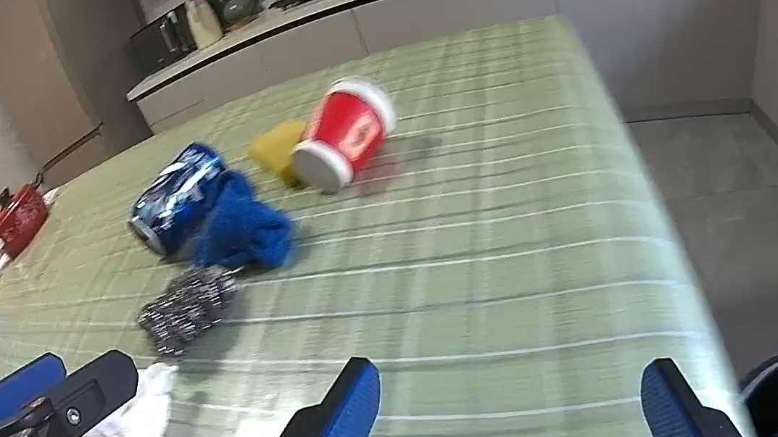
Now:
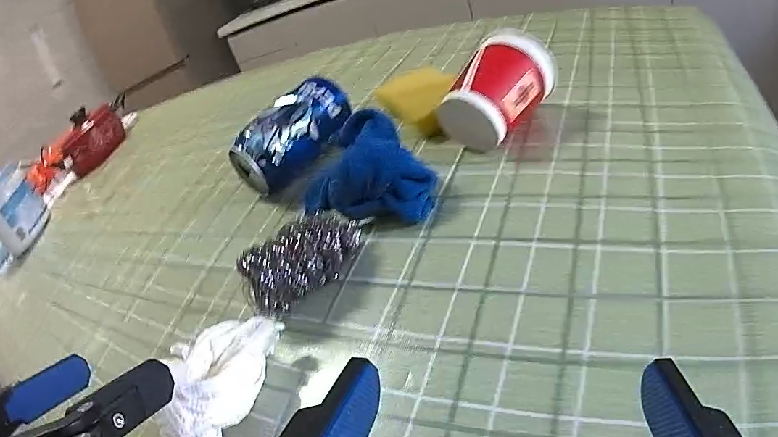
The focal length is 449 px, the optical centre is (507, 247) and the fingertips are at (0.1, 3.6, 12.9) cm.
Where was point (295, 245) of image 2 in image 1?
[180, 298]
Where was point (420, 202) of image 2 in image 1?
[278, 247]
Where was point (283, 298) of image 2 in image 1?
[176, 344]
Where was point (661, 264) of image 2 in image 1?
[481, 271]
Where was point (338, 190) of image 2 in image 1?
[212, 246]
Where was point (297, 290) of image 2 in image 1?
[185, 336]
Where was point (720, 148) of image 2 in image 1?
[546, 152]
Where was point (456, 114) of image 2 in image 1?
[305, 163]
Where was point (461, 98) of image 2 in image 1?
[305, 148]
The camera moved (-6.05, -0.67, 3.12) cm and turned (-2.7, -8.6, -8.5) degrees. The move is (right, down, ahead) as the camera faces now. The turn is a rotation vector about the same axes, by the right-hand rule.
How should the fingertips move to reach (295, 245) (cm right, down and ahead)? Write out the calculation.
Match in image 1: (180, 298)
Lens distortion: too large to triangulate
Depth by eye ≈ 23.6 cm
Right of the camera ≈ -12.1 cm
Down from the camera ≈ -0.1 cm
Offset = (right, down, depth) − fingertips = (-12.1, -0.1, 23.6) − (0.1, 3.6, 12.9) = (-12.2, -3.7, 10.7) cm
Would the fingertips close on that exact spot? no
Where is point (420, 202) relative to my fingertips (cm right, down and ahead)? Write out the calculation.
Match in image 1: (278, 247)
Lens distortion: too large to triangulate
Depth by eye ≈ 28.1 cm
Right of the camera = (x − centre x) × depth / focal length = (420 − 507) × 28.1 / 449 = -5.4 cm
Down from the camera = (y − centre y) × depth / focal length = (202 − 247) × 28.1 / 449 = -2.8 cm
Offset = (right, down, depth) − fingertips = (-5.4, -2.8, 28.1) − (0.1, 3.6, 12.9) = (-5.5, -6.4, 15.2) cm
Would the fingertips close on that exact spot? no
